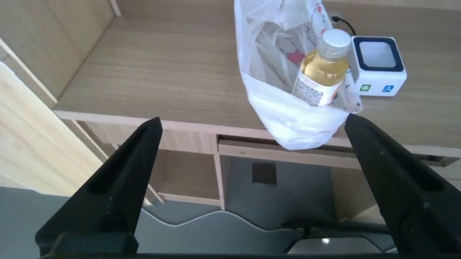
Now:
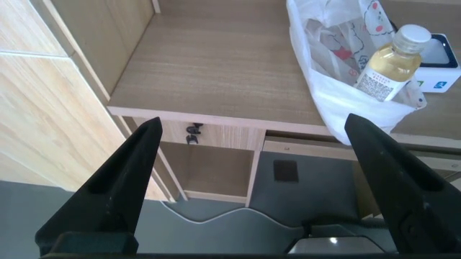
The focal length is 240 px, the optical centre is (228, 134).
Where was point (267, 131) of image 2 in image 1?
[217, 135]
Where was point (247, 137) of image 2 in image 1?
[200, 141]
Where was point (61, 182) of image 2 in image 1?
[32, 185]
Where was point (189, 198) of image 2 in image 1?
[165, 201]
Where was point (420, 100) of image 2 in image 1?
[358, 104]
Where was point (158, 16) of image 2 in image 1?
[119, 18]
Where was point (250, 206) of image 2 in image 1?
[226, 209]
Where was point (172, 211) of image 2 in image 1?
[148, 213]
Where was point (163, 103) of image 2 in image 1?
[110, 108]
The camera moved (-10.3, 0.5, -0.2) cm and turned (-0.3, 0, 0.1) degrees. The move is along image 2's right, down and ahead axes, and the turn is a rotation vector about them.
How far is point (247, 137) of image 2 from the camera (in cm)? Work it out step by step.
Match in image 1: (200, 141)
Lens distortion: small
Corrected for the turn = (200, 141) rotated by (0.3, 0, -0.1) degrees = (200, 140)
Disparity in x = 200 - 247 = -47 px
Pixels from centre = 200 - 228 = -28 px
Depth = (focal length × move right - pixels from centre × move ahead) / disparity = (240 × (-10.3) - (-28) × (-0.2)) / (-47) = (-2472 - 5.6) / (-47) = -2477.6 / (-47) = 52.7 cm
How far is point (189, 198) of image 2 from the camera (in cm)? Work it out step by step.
Match in image 1: (165, 201)
Lens distortion: small
Corrected for the turn = (165, 201) rotated by (0.3, 0, -0.1) degrees = (165, 200)
Disparity in x = 165 - 189 = -24 px
Pixels from centre = 165 - 228 = -63 px
Depth = (focal length × move right - pixels from centre × move ahead) / disparity = (240 × (-10.3) - (-63) × (-0.2)) / (-24) = (-2472 - 12.6) / (-24) = -2484.6 / (-24) = 103.5 cm
